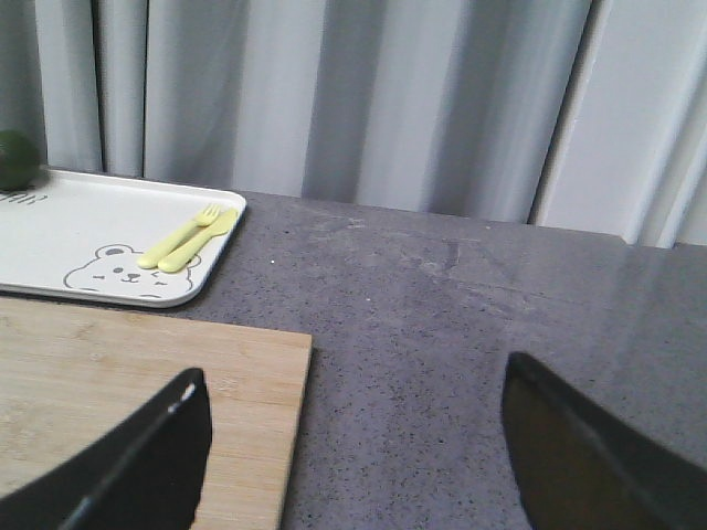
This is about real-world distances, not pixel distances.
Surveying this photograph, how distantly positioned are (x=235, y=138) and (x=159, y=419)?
0.721 m

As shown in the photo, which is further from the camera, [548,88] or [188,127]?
[188,127]

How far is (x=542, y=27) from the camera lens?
663 mm

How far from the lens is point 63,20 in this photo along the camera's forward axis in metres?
0.664

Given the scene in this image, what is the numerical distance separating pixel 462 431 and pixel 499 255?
1.035 ft

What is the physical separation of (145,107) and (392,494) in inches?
23.43

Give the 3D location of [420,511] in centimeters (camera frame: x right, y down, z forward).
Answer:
(4.2, 15.7, 33.1)

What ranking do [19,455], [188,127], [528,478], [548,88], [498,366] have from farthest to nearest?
[188,127], [548,88], [498,366], [19,455], [528,478]

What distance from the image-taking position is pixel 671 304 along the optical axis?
60.4cm

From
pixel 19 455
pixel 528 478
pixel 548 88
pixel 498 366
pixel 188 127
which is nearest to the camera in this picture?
pixel 528 478

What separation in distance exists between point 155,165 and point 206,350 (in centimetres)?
42.7

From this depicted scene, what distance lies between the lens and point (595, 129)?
2.274 feet

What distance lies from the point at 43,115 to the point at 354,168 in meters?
0.430

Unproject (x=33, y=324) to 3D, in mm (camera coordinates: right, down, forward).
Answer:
(-244, 55, 423)

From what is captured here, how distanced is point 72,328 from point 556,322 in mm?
436

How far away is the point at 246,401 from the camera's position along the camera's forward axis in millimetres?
374

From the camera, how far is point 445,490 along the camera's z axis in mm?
348

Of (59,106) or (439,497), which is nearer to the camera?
(439,497)

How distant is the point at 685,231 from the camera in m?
0.746

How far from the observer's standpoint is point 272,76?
2.358 feet

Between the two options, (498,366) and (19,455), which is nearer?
(19,455)

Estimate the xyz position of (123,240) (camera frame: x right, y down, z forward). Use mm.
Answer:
(-243, -13, 585)

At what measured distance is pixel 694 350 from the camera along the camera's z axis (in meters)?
0.525
